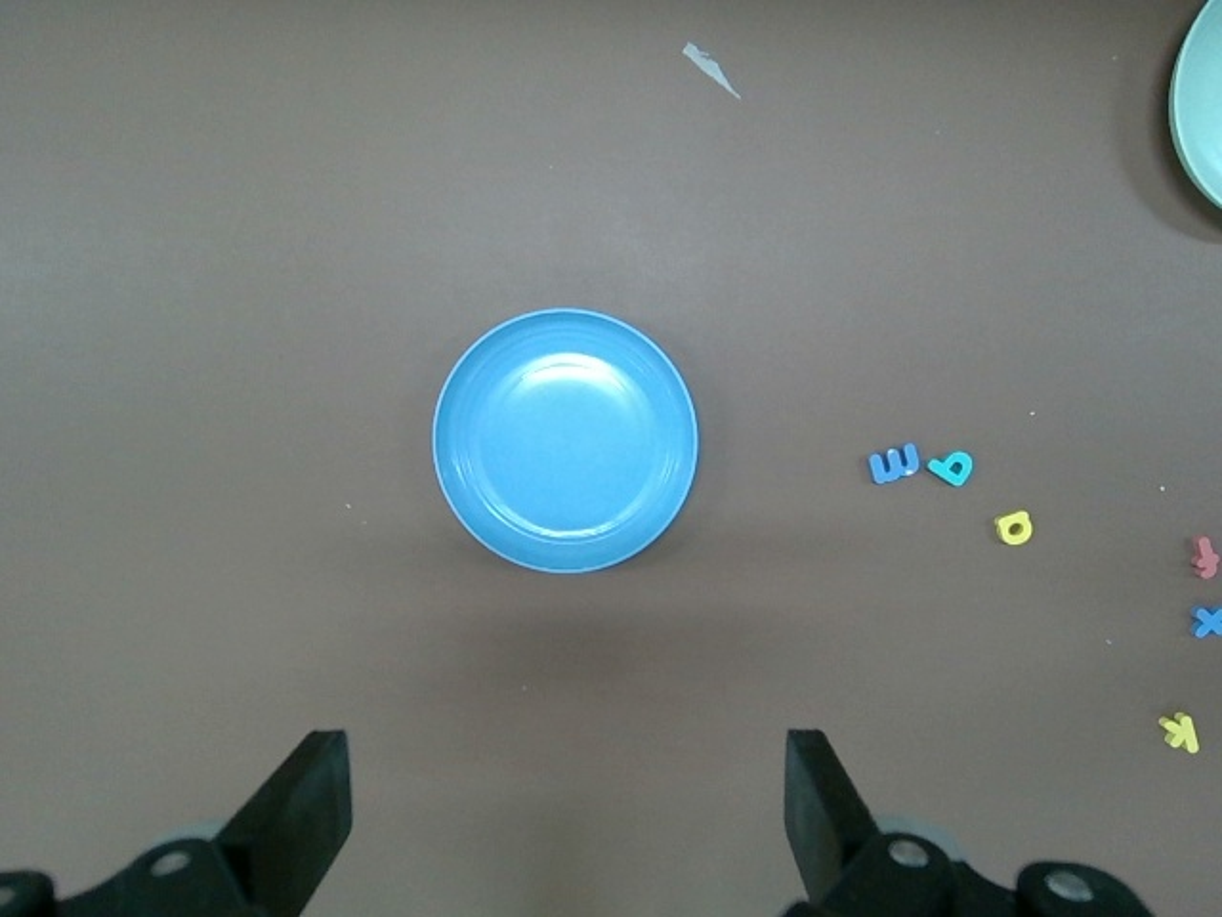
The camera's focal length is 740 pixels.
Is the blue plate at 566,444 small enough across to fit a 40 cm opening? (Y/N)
Y
